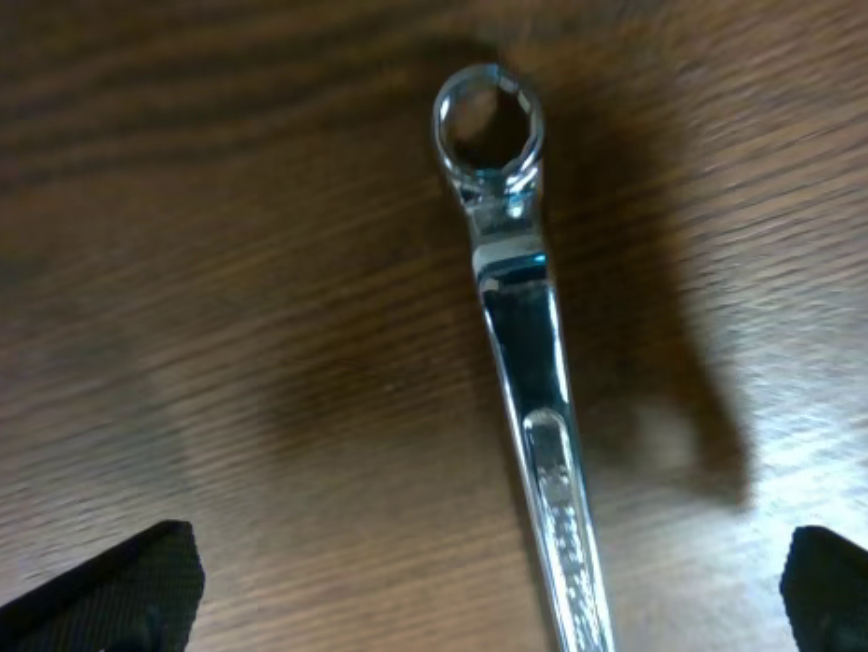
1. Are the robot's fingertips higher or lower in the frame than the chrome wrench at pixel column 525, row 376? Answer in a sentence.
The robot's fingertips are lower in the frame.
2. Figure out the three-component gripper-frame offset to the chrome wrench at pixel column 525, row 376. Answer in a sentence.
The displacement from the fingertips to the chrome wrench at pixel column 525, row 376 in the end-effector frame is 0.2 in to the right, 0.9 in up and 0.6 in forward.
